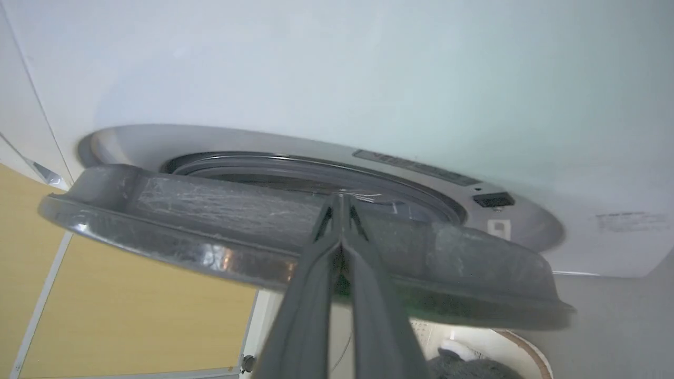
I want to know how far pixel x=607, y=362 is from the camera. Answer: 40.5 cm
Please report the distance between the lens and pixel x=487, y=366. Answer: 47.4 cm
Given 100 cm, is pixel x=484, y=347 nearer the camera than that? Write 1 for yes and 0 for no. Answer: 1
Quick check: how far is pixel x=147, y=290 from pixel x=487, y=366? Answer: 104.8 cm
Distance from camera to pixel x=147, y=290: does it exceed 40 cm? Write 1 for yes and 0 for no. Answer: 1
